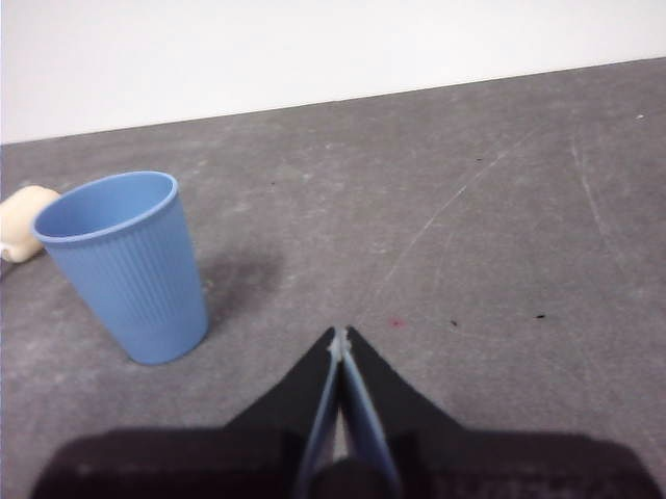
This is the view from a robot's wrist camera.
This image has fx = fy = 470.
Point (635, 88) appears at a camera distance of 22.5 inches.
From the viewpoint of this photo, point (240, 198) is 19.6 inches away.
In this image, the depth of point (605, 319) is roughly 10.9 inches.
Measured from the camera, point (327, 277) is 14.1 inches away.
Of point (390, 361) and point (218, 267), the one nearer the lens is point (390, 361).
The camera depth at point (605, 283) is 11.9 inches.
